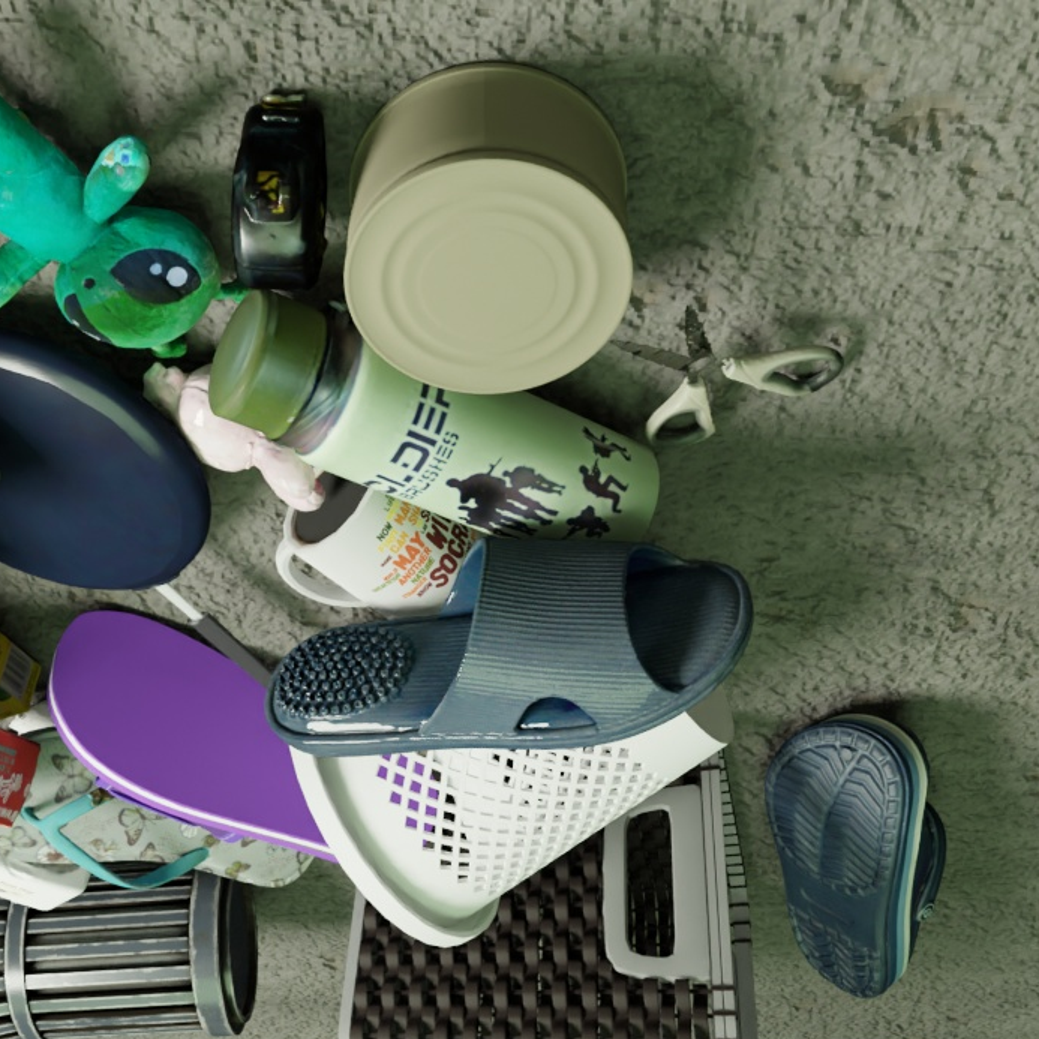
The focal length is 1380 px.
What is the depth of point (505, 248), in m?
0.577
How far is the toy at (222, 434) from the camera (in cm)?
71.7
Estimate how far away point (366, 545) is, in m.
0.735
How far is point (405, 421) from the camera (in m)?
0.649
